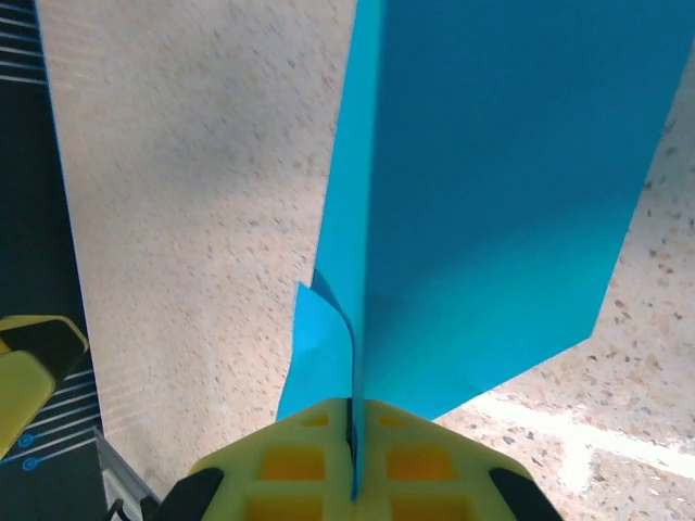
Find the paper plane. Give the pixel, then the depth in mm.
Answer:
(489,195), 140 mm

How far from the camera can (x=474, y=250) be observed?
14.5 centimetres

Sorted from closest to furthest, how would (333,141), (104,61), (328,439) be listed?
(328,439), (333,141), (104,61)

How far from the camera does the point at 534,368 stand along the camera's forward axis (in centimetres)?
15.3

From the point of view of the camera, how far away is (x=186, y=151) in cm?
31.6

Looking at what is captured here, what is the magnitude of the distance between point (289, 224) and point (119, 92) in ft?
0.888

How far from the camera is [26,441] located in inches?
23.45

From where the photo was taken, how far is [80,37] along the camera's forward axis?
44.7cm

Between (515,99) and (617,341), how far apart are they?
8.3 centimetres

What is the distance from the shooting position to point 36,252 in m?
0.593

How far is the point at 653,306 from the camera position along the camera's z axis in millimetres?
125

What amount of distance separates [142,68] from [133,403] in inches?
14.76

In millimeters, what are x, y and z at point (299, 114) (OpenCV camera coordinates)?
(-26, -79, 222)

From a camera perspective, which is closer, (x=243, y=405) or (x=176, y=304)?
(x=243, y=405)

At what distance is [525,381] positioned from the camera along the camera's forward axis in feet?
0.514

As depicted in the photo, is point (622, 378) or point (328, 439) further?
point (622, 378)

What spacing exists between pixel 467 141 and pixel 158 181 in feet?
0.989

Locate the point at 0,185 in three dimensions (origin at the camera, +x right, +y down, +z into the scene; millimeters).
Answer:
(-466, -107, 562)
